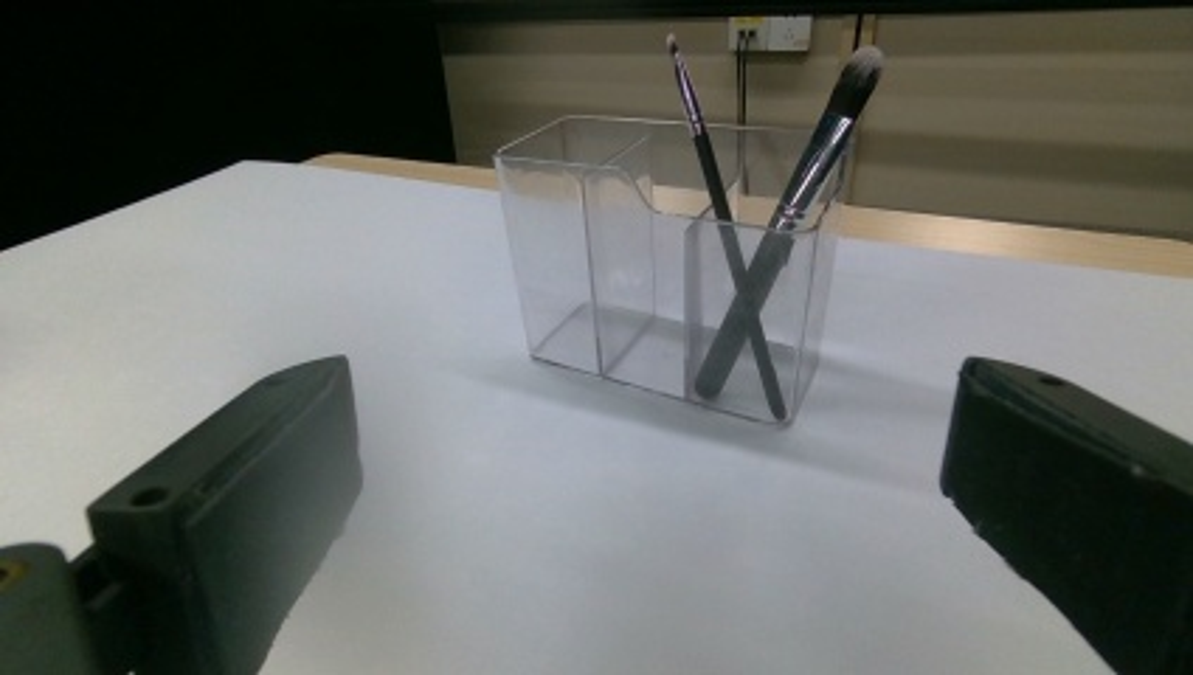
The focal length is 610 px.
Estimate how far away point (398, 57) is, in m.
1.309
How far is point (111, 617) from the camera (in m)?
0.054
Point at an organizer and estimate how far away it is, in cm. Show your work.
Position in the image: (628, 291)
Edge pixels: (642, 386), (675, 123)
Apparent span = √((675 - 642)² + (386 - 123)²) = 265 px
Actual span ≈ 11.3 cm
Distance from the camera = focal length · actual span / apparent span = 610 · 11.3 / 265 = 26.0 cm
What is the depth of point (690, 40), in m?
1.373
